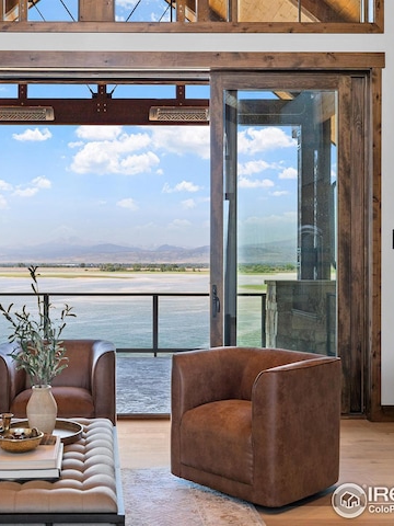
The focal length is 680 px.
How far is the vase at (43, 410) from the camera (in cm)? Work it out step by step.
Edges: (45, 385), (45, 434)
Real size ≈ 22.1 cm
Size in the image = 434 − 385 = 49 px
Distance from the camera = focal length × real size ÷ size in the image = 680 × 22.1 ÷ 49 = 306.7 cm
